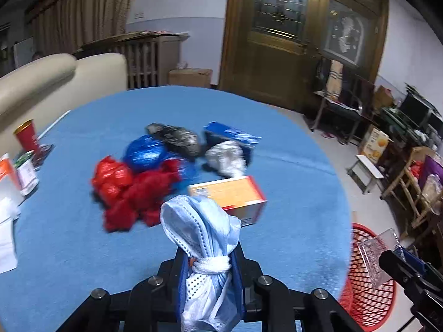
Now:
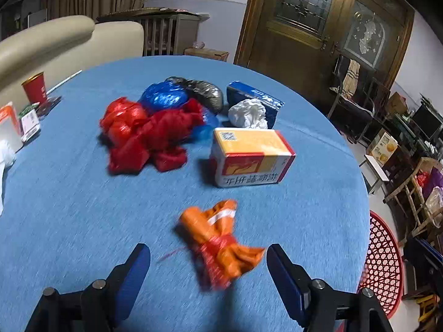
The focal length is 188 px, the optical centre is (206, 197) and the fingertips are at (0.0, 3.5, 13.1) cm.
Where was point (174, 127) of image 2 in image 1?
[155, 189]
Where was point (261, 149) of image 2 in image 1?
[232, 201]
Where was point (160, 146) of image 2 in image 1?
[145, 206]
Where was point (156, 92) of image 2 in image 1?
[137, 150]
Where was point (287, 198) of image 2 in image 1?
[263, 236]
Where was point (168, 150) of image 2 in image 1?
[152, 207]
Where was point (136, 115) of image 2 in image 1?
[122, 177]
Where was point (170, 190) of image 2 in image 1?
[158, 242]
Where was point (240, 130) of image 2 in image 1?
[213, 184]
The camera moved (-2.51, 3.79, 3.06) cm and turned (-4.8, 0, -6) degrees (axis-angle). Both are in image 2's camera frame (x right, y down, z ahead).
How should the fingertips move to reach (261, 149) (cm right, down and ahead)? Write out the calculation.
In image 1: (232, 201)
Lens distortion: too large to triangulate
Depth ~ 17.6 cm
Right of the camera ~ 5.4 cm
Down from the camera ~ -4.8 cm
From the fingertips = (right, down, depth) - fingertips = (5.4, -4.8, 17.6) - (0.0, 3.5, 13.1) = (5.4, -8.3, 4.5) cm
Would the fingertips close on that exact spot? no
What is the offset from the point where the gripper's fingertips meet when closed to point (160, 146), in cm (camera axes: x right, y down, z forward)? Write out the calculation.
In image 1: (145, 206)
Lens distortion: small
Corrected for the turn = (145, 206) rotated by (4.8, 0, 6) degrees = (145, 184)
Shift in y = 184 - 146 = 38 px
Pixels from centre = 184 - 197 = -13 px
Depth = (focal length * move down - pixels from centre * move ahead) / shift = (188 * 3.79 - (-13) * 3.06) / 38 = (712.52 - (-39.78)) / 38 = 752.3 / 38 = 19.8 cm
Right of the camera ~ -5.1 cm
Down from the camera ~ -5.5 cm
From the fingertips = (right, down, depth) - fingertips = (-5.1, -5.5, 19.8) - (0.0, 3.5, 13.1) = (-5.1, -9.0, 6.7) cm
Would the fingertips close on that exact spot? no
